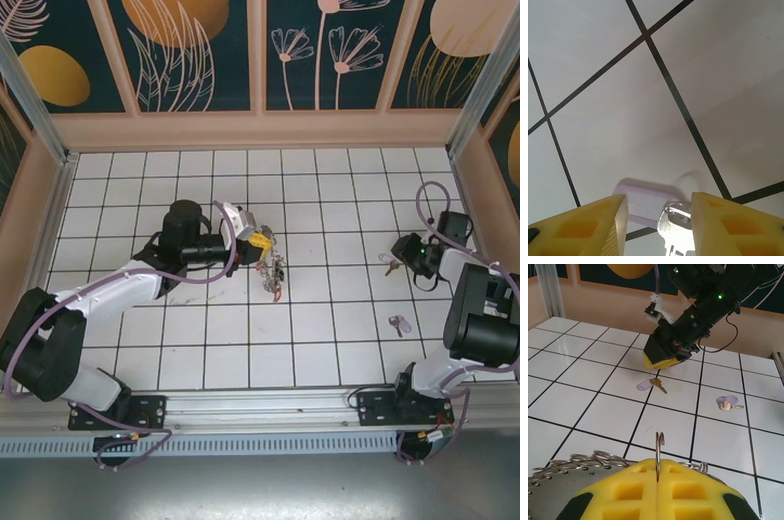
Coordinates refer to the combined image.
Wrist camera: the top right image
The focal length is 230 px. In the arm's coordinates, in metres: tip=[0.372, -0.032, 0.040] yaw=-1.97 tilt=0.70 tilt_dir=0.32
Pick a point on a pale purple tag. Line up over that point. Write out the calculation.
Pale purple tag: pixel (643, 202)
Where the gripper would land: (685, 188)
Gap right in the image ≈ -0.027 m
Gap up in the image ≈ -0.011 m
Image right, in the arm's axes = (cos(yaw), sin(yaw)) = (cos(-1.97), sin(-1.97)) = (-0.389, -0.921)
Image up, in the arm's axes = (-sin(yaw), cos(yaw)) = (0.921, -0.389)
Move = gap right × image right + gap up × image up = -0.027 × (-0.389, -0.921) + (-0.011) × (0.921, -0.389) = (0.000, 0.029) m
New position = tip + move = (0.372, -0.032) + (0.000, 0.029) = (0.372, -0.003) m
Length of the move = √(0.000² + 0.029²) = 0.029 m
Lined up before moving (within 0.02 m)? 0.029 ≥ 0.02, so no
